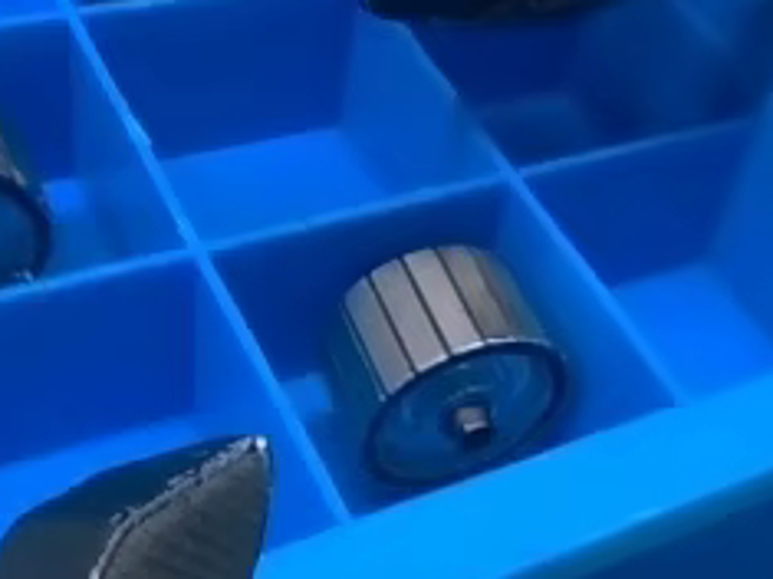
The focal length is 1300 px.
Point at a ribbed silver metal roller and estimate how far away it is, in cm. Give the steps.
Pixel: (448, 373)
Edges: (345, 403), (536, 325)
Span in pixels = √((536 - 345)² + (403 - 325)²) = 206 px
Physical span ≈ 3.2 cm
Depth = focal length × physical span / span in pixels = 1300 × 3.2 / 206 = 20.2 cm
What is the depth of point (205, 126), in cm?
24.2
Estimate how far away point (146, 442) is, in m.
0.203
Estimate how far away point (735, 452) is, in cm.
16.7
